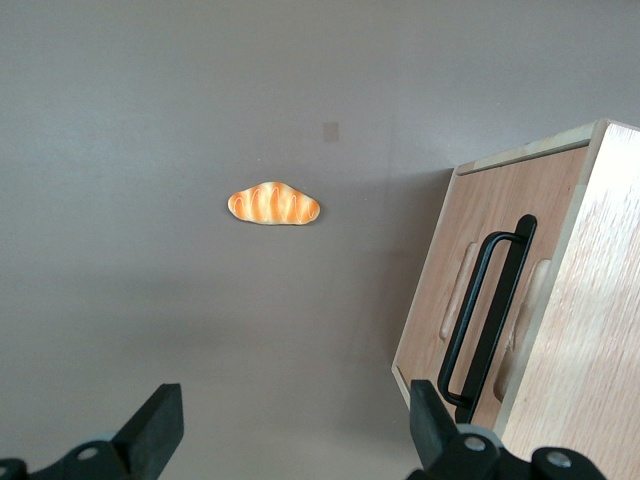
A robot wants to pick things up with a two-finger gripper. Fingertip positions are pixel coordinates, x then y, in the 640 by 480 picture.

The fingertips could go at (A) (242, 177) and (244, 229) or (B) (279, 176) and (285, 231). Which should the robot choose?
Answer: B

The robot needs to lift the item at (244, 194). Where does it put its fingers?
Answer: [[274, 177], [275, 229]]

